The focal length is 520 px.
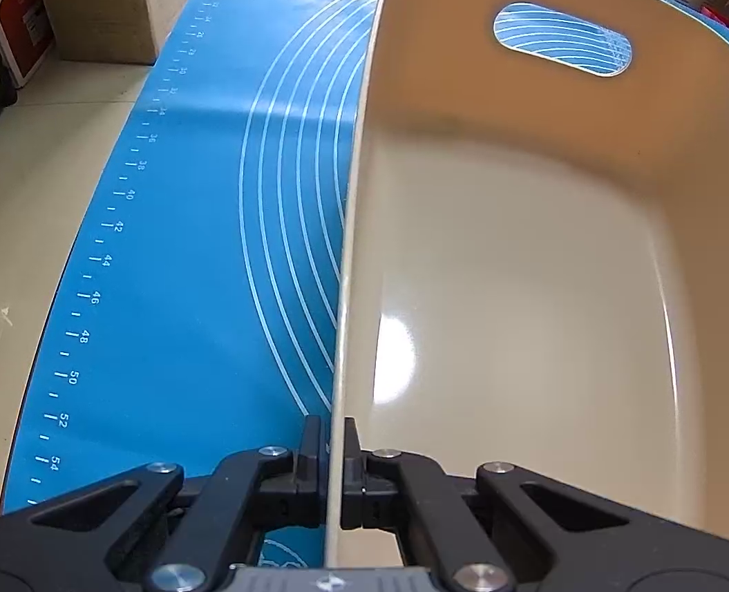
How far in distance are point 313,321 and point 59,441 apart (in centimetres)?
12.4

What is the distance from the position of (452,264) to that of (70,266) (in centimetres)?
18.5

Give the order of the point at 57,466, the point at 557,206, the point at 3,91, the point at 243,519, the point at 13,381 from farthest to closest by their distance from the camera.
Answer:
1. the point at 3,91
2. the point at 13,381
3. the point at 557,206
4. the point at 57,466
5. the point at 243,519

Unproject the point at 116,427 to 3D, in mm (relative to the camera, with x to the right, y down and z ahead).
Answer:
(-103, 54, 192)

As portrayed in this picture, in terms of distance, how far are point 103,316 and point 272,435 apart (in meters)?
0.094

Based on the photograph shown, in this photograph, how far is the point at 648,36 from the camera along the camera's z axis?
222 mm

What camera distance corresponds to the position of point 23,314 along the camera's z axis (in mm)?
647

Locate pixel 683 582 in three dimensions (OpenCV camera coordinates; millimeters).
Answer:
(43, 37, 51)

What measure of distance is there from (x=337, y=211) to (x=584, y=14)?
16.7 centimetres

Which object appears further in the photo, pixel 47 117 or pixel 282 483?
pixel 47 117

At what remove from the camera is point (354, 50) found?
312mm

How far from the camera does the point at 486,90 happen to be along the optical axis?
26.5 cm

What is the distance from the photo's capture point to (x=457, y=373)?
224 mm

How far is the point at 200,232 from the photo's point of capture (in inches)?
9.31

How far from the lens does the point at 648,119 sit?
0.259 metres

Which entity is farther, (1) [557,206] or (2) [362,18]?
(2) [362,18]

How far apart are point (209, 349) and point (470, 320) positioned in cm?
11.9

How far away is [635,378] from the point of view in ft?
0.770

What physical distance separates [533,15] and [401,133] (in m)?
0.213

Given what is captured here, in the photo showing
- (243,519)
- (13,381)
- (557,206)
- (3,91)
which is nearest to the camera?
(243,519)

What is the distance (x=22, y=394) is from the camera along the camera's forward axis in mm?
598

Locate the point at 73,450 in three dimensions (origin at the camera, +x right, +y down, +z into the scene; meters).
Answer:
(-0.121, 0.064, 0.184)
